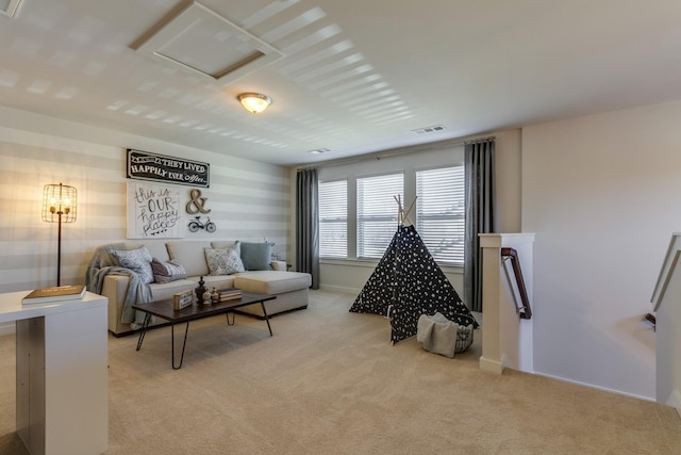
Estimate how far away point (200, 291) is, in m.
3.070
